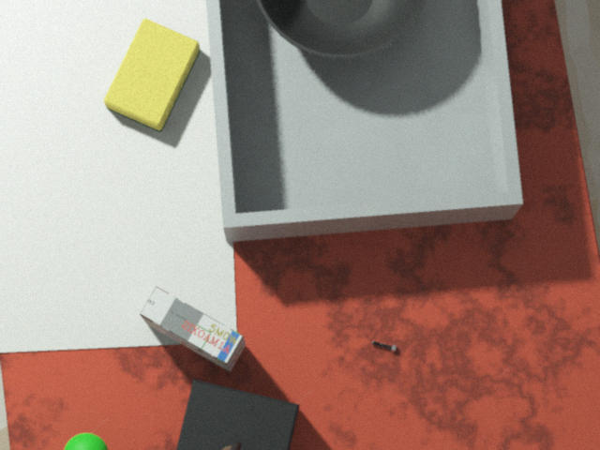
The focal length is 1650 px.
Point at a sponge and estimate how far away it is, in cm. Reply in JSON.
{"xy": [152, 75], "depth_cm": 149.4}
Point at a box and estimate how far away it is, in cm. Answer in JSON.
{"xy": [193, 328], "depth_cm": 140.4}
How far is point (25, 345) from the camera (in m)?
1.476
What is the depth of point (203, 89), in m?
1.519
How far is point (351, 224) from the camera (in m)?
1.457
